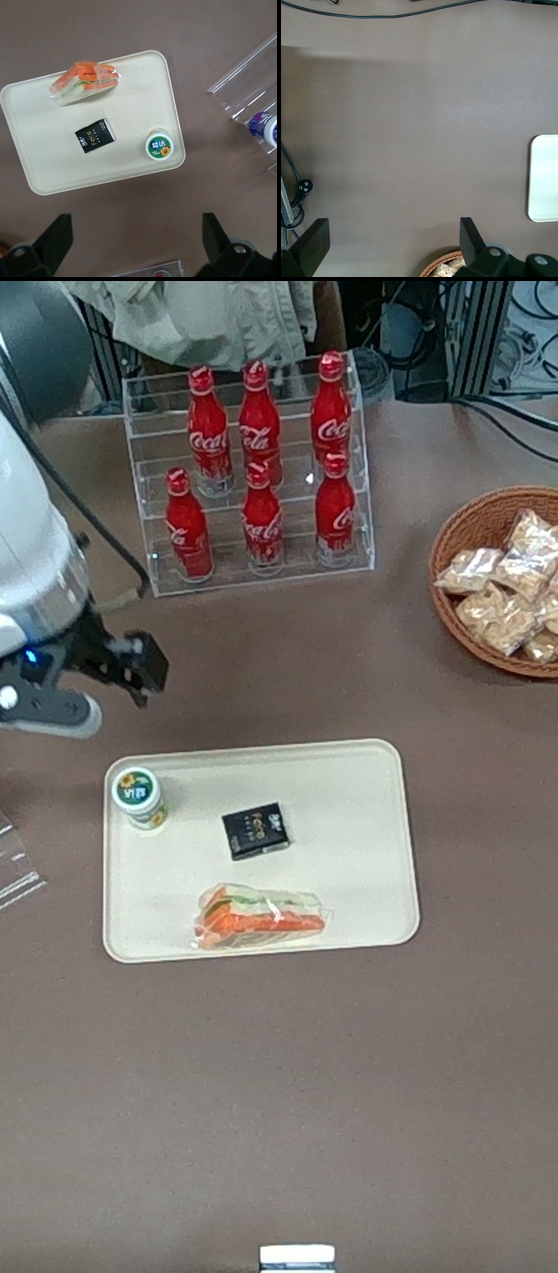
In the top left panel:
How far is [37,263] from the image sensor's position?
93mm

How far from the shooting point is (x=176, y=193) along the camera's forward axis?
20.99 inches

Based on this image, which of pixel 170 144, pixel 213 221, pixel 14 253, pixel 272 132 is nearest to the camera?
pixel 14 253

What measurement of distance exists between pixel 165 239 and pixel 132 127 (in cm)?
29.6

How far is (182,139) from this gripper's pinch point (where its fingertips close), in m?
0.369

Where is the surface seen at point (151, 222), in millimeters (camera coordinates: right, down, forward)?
(31, 209, 551)

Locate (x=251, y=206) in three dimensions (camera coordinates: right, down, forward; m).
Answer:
(0.276, 0.166, 0.523)

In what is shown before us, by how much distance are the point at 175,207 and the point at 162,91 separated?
0.281 meters

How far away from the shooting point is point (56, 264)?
0.394 feet

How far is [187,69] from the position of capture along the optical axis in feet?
1.575

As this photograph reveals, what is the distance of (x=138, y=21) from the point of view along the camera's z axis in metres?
0.471

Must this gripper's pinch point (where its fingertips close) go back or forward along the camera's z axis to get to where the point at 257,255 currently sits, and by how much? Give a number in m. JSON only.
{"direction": "back", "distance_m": 0.061}

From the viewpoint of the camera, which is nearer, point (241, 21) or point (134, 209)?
point (241, 21)

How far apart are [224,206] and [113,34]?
473 mm

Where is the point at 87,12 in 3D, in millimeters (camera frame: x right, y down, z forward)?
(-108, -266, 477)

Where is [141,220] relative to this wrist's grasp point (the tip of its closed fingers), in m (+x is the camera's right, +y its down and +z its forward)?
(0.008, 0.150, 0.397)

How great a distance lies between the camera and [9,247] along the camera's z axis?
596 mm

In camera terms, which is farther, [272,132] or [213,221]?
[272,132]

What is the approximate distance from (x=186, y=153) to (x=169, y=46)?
0.243m

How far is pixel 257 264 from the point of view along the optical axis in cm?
8.9

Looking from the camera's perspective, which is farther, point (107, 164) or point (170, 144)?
point (107, 164)

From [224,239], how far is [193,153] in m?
0.418

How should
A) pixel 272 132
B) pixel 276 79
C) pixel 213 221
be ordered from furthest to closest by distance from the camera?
pixel 276 79 → pixel 272 132 → pixel 213 221

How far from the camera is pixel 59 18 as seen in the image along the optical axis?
484 millimetres

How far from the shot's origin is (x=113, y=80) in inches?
18.75

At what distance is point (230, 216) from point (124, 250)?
0.933ft

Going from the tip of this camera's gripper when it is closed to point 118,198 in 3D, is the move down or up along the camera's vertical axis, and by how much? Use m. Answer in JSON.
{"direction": "down", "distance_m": 0.094}
